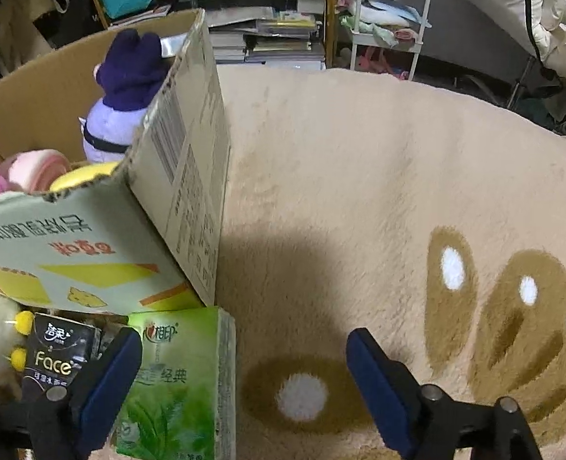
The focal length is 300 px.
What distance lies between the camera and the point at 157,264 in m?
0.094

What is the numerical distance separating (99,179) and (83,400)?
5.8 centimetres

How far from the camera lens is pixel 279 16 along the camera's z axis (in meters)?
0.737

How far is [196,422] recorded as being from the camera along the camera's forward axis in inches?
3.79

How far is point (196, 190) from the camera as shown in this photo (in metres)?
0.123

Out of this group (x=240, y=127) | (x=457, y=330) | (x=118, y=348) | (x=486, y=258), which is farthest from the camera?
(x=240, y=127)

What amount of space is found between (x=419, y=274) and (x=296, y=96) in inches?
7.49

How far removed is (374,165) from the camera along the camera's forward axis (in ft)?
0.706

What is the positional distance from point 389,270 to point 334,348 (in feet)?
0.186

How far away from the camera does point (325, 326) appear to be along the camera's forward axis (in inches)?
6.15

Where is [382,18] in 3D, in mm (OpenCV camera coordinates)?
(267, -532, 587)

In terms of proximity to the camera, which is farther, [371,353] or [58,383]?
[58,383]

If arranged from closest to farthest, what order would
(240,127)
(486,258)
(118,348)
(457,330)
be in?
(118,348)
(457,330)
(486,258)
(240,127)

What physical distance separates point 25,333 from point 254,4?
958mm

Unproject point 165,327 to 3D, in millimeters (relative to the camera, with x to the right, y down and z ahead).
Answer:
(-52, 43, 121)

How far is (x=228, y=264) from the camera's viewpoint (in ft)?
0.569

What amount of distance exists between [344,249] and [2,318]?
0.718 ft

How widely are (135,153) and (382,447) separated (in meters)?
0.170

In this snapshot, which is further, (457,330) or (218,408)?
(457,330)

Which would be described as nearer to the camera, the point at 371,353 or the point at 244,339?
the point at 371,353

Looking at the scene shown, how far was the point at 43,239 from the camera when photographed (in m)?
0.074

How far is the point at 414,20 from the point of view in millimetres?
602

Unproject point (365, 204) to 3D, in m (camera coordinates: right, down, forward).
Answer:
(0.055, -0.017, 0.196)
